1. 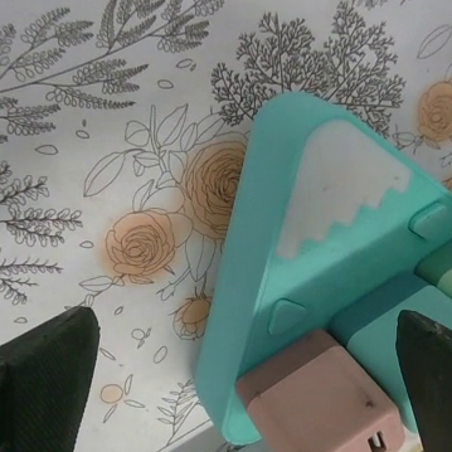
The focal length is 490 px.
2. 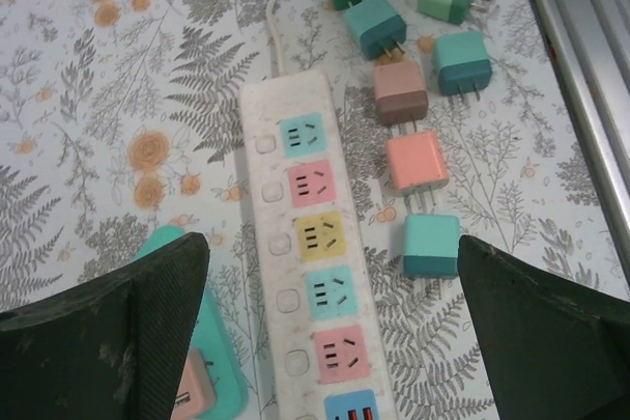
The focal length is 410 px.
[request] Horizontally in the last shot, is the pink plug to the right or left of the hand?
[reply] left
